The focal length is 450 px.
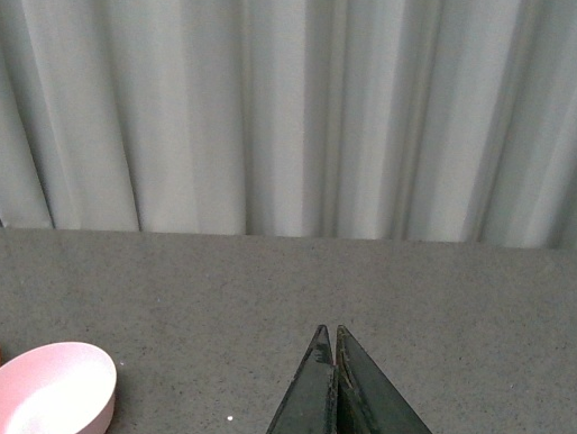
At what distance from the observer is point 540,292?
60.5 cm

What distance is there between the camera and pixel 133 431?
15.77 inches

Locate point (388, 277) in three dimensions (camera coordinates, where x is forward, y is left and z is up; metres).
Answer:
(0.637, -0.143, -0.086)

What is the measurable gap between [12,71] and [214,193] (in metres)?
0.327

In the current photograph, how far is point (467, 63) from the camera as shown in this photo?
2.002 ft

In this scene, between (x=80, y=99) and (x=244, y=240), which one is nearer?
(x=80, y=99)

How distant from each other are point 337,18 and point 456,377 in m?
0.467

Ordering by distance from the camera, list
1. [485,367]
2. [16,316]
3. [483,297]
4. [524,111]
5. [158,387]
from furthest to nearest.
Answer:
[524,111] → [483,297] → [16,316] → [485,367] → [158,387]

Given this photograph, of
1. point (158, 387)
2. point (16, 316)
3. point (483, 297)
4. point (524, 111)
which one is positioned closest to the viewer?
point (158, 387)

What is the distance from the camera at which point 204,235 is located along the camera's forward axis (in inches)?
28.99

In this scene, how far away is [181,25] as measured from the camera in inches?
22.42

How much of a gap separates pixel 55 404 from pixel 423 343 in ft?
1.292

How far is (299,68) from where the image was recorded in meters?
0.598

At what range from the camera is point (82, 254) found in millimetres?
675

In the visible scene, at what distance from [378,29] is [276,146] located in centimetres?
20.8

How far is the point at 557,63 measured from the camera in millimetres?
615

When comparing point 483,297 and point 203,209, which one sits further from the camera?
point 203,209

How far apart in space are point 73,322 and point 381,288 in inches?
15.65

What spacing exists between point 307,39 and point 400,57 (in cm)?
12.5

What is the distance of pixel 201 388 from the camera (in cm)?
44.8

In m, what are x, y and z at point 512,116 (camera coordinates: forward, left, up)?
(0.669, -0.332, 0.149)

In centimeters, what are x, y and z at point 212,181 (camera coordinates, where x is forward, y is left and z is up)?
(68.8, 11.6, 5.4)
